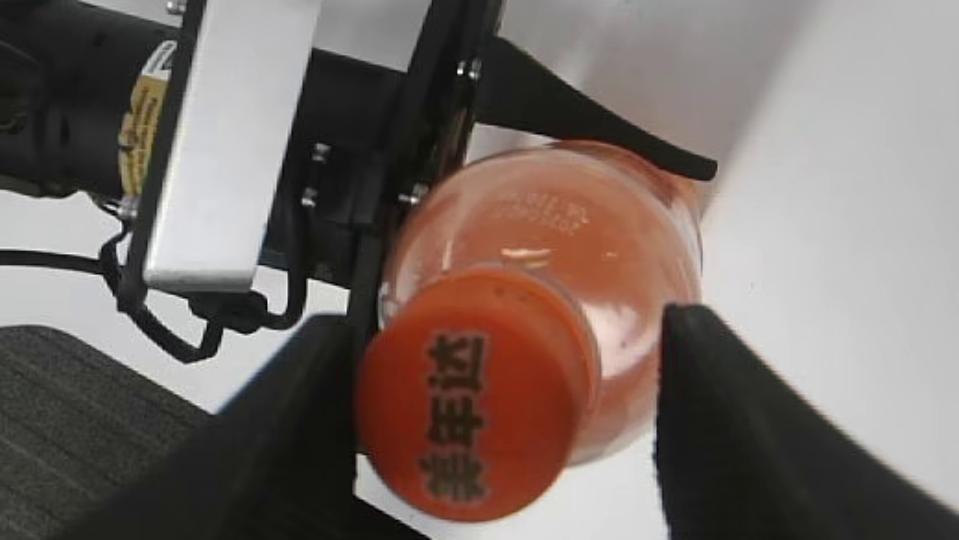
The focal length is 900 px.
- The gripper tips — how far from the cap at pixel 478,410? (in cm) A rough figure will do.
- 1 cm
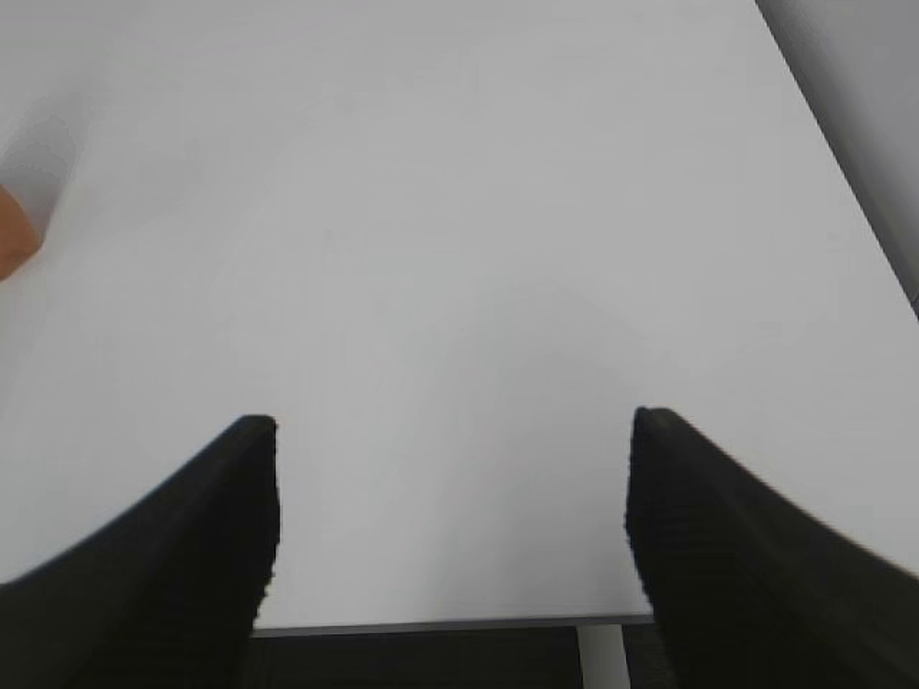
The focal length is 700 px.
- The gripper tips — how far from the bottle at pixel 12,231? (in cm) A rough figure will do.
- 42 cm
